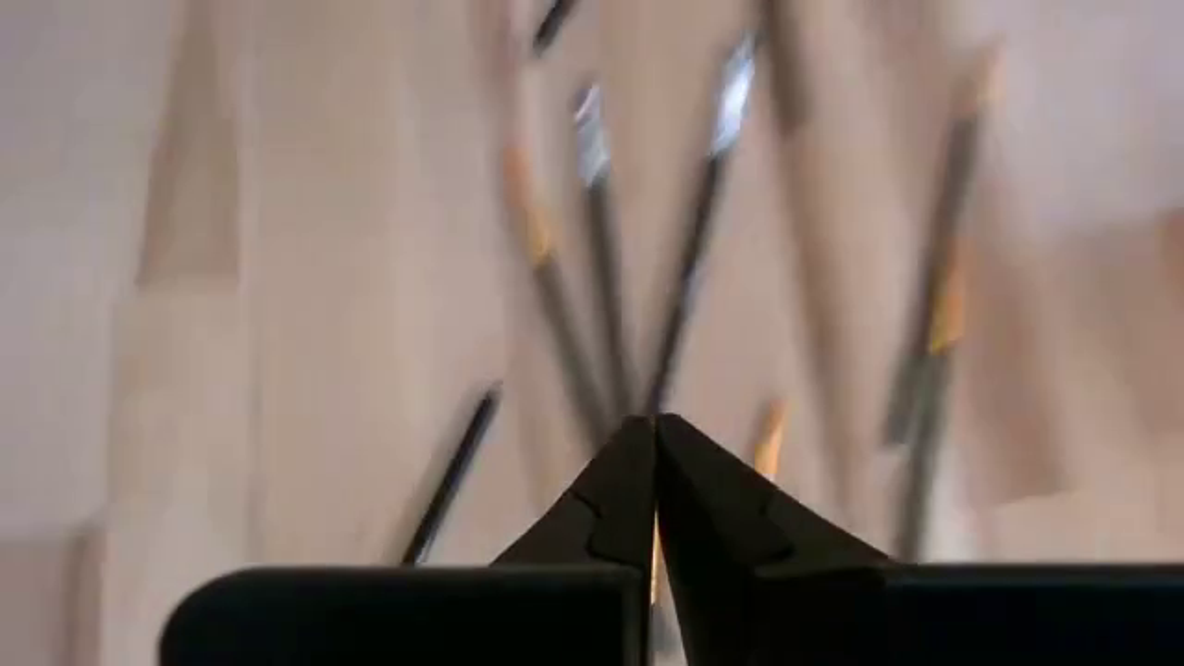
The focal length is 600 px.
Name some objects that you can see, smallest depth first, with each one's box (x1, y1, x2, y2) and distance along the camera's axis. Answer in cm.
black pencil: [401, 385, 500, 566]; 18.5 cm
black paintbrush: [753, 400, 788, 483]; 19.2 cm
black pencil: [505, 146, 609, 451]; 19.4 cm
black paintbrush: [488, 6, 609, 451]; 19.8 cm
black paintbrush: [888, 46, 999, 561]; 19.9 cm
black pencil: [574, 85, 633, 422]; 20.2 cm
black pencil: [644, 33, 755, 414]; 21.2 cm
black pencil: [884, 46, 999, 446]; 21.6 cm

